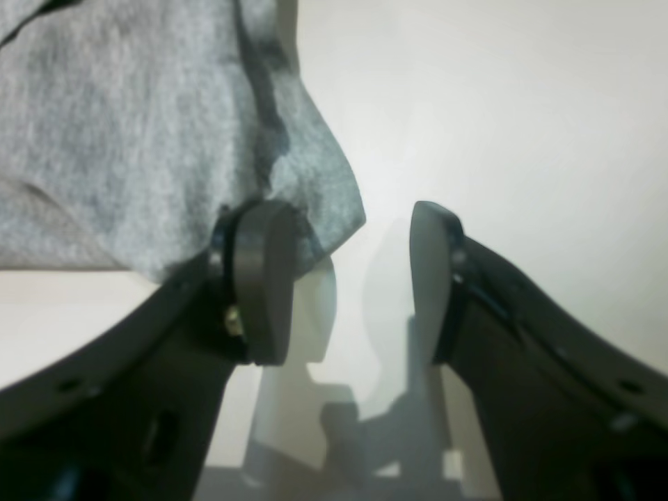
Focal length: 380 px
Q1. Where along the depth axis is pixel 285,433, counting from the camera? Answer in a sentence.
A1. I'd say 130mm.

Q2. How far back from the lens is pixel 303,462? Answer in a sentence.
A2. That's 128mm.

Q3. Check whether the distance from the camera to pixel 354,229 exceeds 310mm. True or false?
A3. false

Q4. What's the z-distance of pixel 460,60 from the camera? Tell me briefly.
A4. Depth: 119mm.

